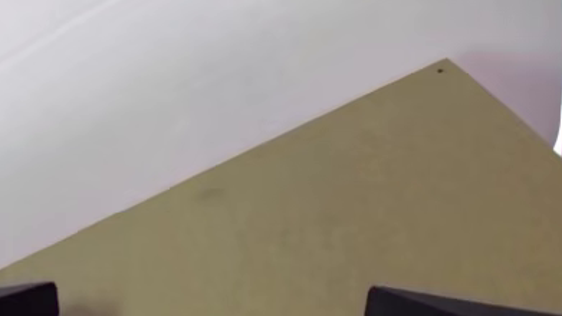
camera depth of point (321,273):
403 millimeters.
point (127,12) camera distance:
459 millimeters.
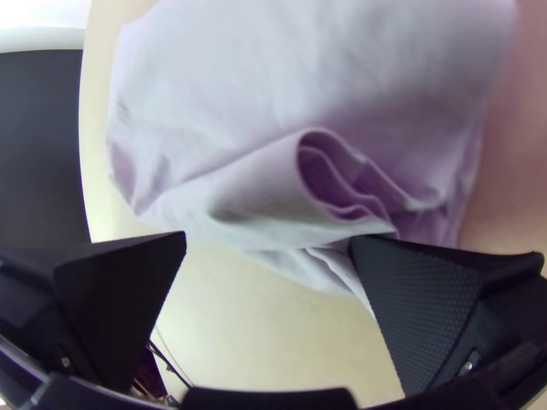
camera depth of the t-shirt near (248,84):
131 millimeters.
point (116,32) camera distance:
274 millimeters.
